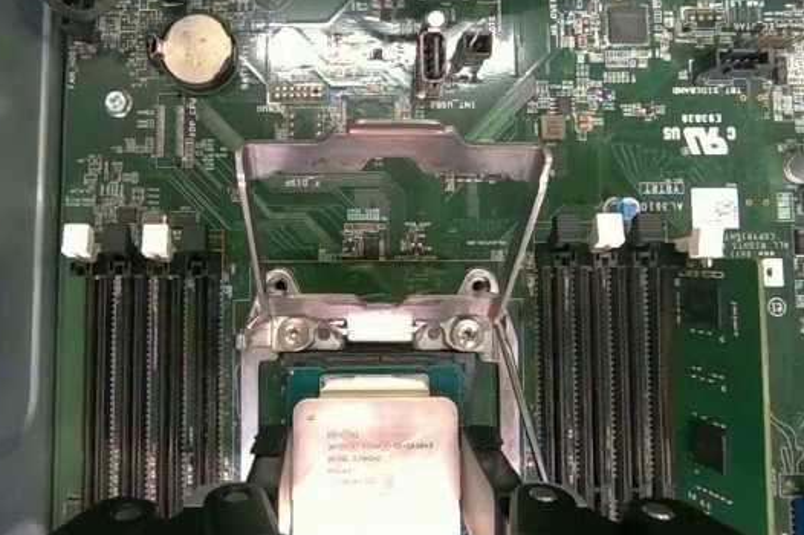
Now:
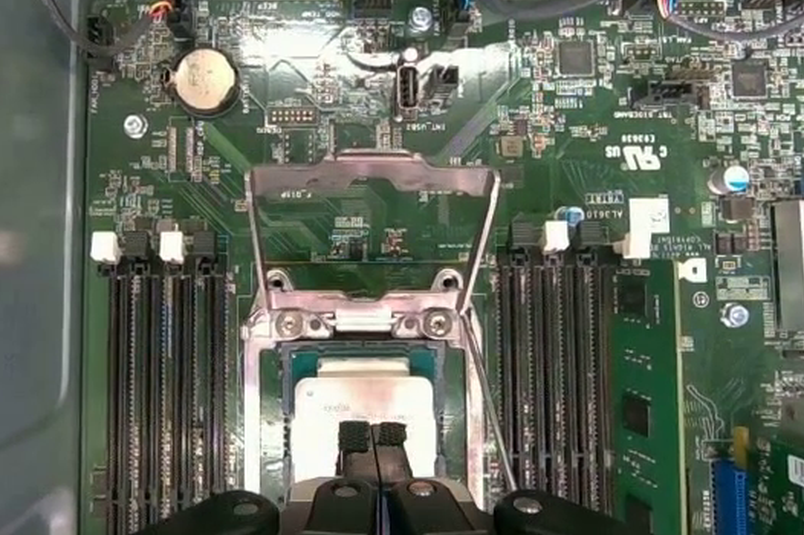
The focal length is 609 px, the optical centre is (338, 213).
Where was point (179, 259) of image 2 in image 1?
[165, 256]
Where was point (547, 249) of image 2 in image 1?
[599, 247]
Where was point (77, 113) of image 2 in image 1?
[51, 89]
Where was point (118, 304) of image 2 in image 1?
[96, 309]
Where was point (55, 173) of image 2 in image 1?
[24, 156]
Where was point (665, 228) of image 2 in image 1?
[734, 223]
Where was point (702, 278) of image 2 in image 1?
[778, 282]
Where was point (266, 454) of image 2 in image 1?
hidden
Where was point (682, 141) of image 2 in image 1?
[754, 121]
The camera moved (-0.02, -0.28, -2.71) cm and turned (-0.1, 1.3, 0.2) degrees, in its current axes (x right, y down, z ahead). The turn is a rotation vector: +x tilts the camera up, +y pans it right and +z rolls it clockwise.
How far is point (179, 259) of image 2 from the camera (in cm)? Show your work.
Match in image 1: (165, 256)
Lens distortion: small
Corrected for the turn = (165, 256) rotated by (0.1, -1.3, -0.2) degrees = (150, 256)
Shift in x = 150 - 179 = -29 px
Pixels from centre = 150 - 338 = -188 px
Depth = (focal length * move right - pixels from centre * move ahead) / shift = (609 * (-0.02) - (-188) * (-2.71)) / (-29) = (-12.18 - 509.48) / (-29) = -521.66 / (-29) = 18.0 cm
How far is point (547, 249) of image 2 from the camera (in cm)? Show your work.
Match in image 1: (599, 247)
Lens distortion: small
Corrected for the turn = (599, 247) rotated by (0.1, -1.3, -0.2) degrees = (583, 245)
Shift in x = 583 - 547 = 36 px
Pixels from centre = 583 - 338 = 245 px
Depth = (focal length * move right - pixels from centre * move ahead) / shift = (609 * (-0.02) - 245 * (-2.71)) / 36 = (-12.18 - (-663.95)) / 36 = 651.77 / 36 = 18.1 cm
